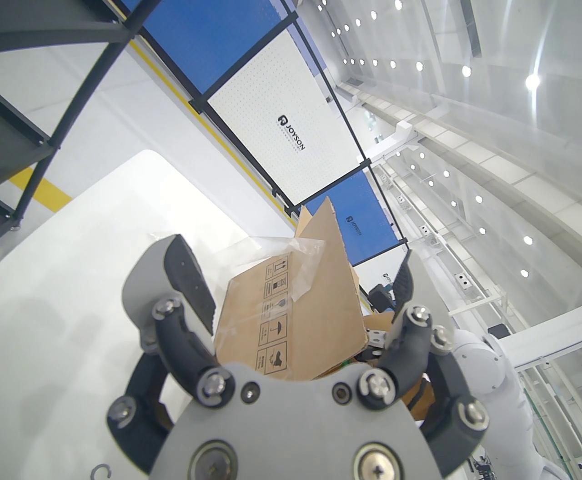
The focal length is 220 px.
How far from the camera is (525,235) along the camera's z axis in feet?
13.941

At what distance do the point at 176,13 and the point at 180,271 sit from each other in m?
2.493

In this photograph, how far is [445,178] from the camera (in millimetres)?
5754

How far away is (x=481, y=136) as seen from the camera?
452.9 centimetres

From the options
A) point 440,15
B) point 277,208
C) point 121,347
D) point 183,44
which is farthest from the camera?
point 440,15

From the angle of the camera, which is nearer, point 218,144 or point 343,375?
point 343,375

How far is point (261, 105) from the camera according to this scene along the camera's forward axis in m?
2.032

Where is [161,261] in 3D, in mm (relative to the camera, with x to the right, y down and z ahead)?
(-56, 9, 89)

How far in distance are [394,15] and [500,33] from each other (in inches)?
95.47

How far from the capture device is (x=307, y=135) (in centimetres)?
223.0

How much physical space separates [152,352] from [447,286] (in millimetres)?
7203

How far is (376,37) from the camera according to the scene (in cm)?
517.6

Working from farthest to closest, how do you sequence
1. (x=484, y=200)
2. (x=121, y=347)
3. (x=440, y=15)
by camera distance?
1. (x=484, y=200)
2. (x=440, y=15)
3. (x=121, y=347)

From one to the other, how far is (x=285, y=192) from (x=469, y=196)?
17.260 feet

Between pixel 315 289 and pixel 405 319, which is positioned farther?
pixel 315 289

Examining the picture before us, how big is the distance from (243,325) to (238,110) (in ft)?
7.371

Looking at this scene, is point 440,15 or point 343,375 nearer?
point 343,375

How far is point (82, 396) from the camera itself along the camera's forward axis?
19.6cm

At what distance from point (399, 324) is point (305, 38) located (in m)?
2.418

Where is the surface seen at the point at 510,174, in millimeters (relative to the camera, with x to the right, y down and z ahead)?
(4313, -1330, 4082)

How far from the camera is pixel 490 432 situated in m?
0.308

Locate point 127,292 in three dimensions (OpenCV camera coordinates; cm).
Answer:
(-6.5, 2.0, 8.1)

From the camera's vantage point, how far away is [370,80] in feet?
20.439
